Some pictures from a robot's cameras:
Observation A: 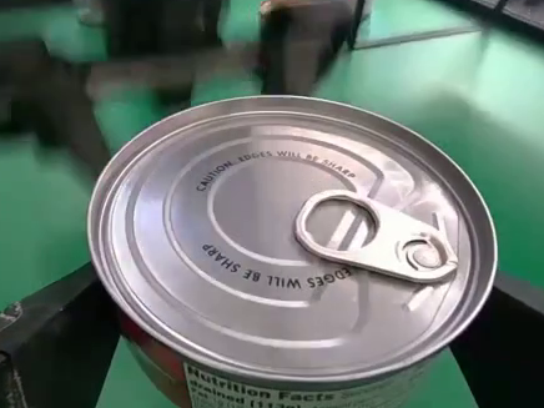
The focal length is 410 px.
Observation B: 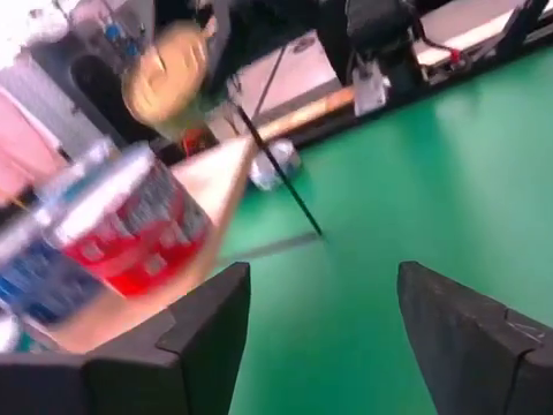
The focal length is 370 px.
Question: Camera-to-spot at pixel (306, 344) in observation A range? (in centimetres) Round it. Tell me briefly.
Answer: Close to 7 cm.

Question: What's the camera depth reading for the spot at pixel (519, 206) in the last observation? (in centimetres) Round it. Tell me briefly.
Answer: 32 cm from the camera.

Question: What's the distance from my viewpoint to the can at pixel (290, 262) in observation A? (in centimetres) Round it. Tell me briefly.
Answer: Somewhere near 8 cm.

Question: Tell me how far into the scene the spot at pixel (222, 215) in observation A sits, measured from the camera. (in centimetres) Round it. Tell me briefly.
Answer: Roughly 9 cm from the viewpoint.

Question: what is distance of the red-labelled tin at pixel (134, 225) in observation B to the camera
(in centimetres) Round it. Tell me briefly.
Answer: I'd estimate 23 cm.

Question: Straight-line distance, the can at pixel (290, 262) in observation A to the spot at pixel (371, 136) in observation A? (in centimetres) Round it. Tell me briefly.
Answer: I'd say 5 cm.

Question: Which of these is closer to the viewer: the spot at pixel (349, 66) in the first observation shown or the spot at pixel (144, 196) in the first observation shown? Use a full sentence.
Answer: I'd say the spot at pixel (144, 196) in the first observation shown.

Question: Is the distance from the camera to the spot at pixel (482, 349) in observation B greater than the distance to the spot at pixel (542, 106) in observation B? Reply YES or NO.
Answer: NO.

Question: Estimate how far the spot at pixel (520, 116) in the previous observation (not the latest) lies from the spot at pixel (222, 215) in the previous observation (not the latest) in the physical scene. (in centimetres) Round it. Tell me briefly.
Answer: Somewhere around 33 cm.

